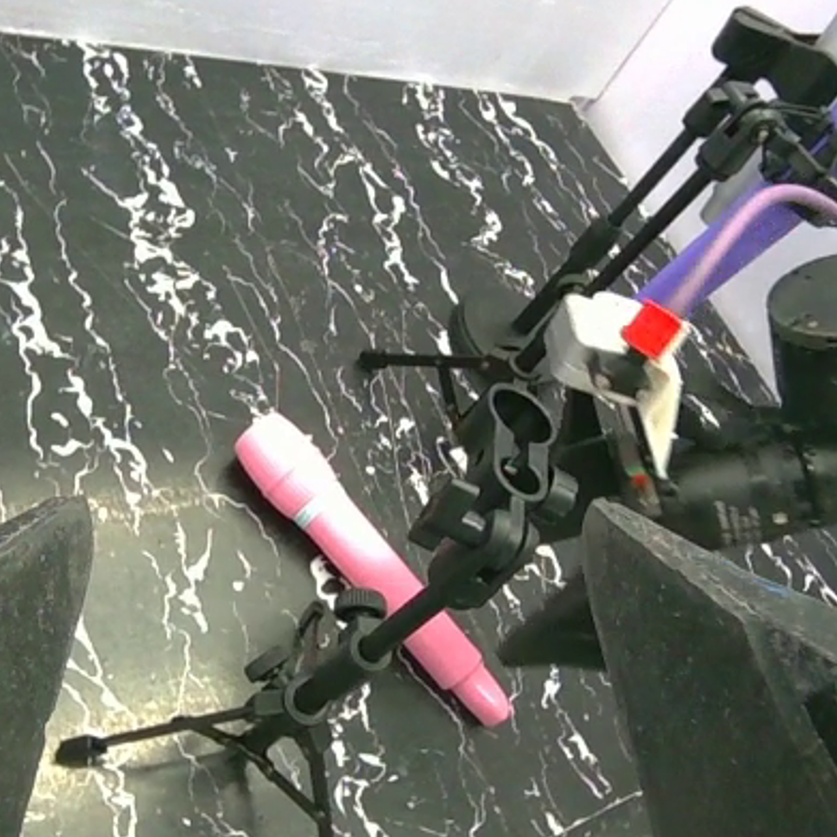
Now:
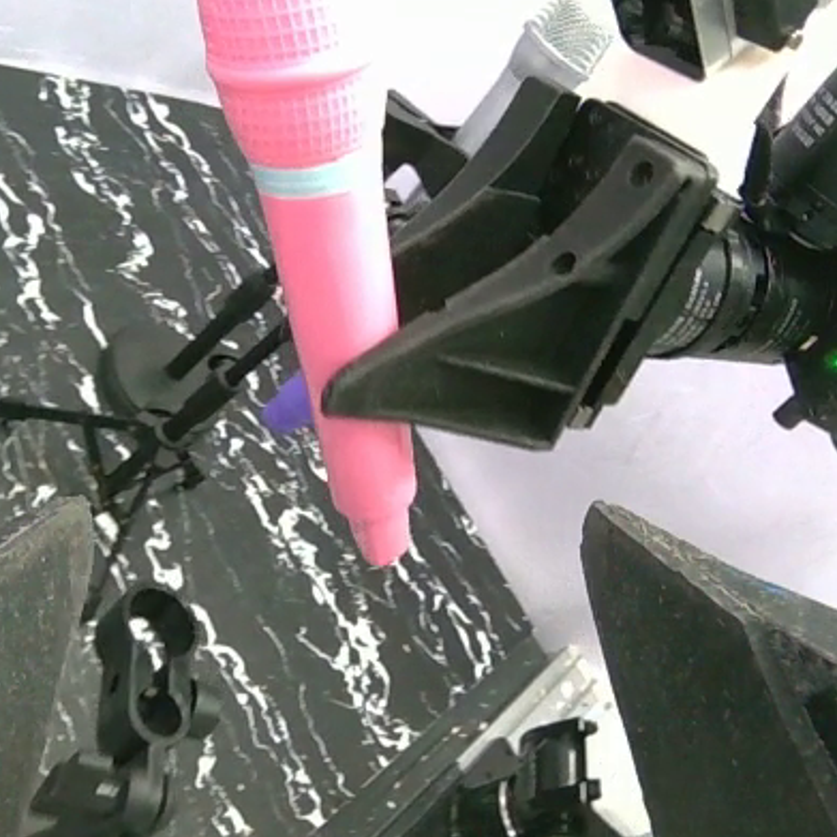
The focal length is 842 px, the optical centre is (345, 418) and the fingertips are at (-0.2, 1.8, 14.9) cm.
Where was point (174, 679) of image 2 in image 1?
[533, 458]
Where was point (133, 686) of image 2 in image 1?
[497, 454]
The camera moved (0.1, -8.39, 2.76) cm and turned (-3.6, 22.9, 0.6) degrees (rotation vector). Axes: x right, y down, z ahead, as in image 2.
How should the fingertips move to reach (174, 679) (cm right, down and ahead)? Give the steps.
In image 1: (533, 458)
Lens distortion: small
Corrected for the turn = (533, 458) rotated by (3.6, -22.9, -0.6) degrees = (192, 404)
Disparity in y = 404 - 679 = -275 px
Pixels from centre = 404 - 418 = -14 px
Depth = (focal length * move down - pixels from centre * move ahead) / disparity = (842 * (-8.39) - (-14) * 2.76) / (-275) = (-7064.38 - (-38.64)) / (-275) = -7025.74 / (-275) = 25.5 cm
Right of the camera = (x - centre x) * depth / focal length = (174 - 345) * 25.5 / 842 = -5.2 cm
Down from the camera = (y - centre y) * depth / focal length = (679 - 418) * 25.5 / 842 = 7.9 cm
From the fingertips = (right, down, depth) - fingertips = (-5.2, 7.9, 25.5) - (-0.2, 1.8, 14.9) = (-5.0, 6.1, 10.6) cm
Between the fingers? no
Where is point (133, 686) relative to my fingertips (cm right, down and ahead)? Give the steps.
In image 1: (497, 454)
Lens distortion: small
Corrected for the turn = (497, 454) rotated by (3.6, -22.9, -0.6) degrees = (156, 401)
Disparity in y = 401 - 686 = -285 px
Pixels from centre = 401 - 418 = -17 px
Depth = (focal length * move down - pixels from centre * move ahead) / disparity = (842 * (-8.39) - (-17) * 2.76) / (-285) = (-7064.38 - (-46.92)) / (-285) = -7017.46 / (-285) = 24.6 cm
Right of the camera = (x - centre x) * depth / focal length = (133 - 345) * 24.6 / 842 = -6.2 cm
Down from the camera = (y - centre y) * depth / focal length = (686 - 418) * 24.6 / 842 = 7.8 cm
From the fingertips = (right, down, depth) - fingertips = (-6.2, 7.8, 24.6) - (-0.2, 1.8, 14.9) = (-6.0, 6.0, 9.7) cm
Between the fingers? no
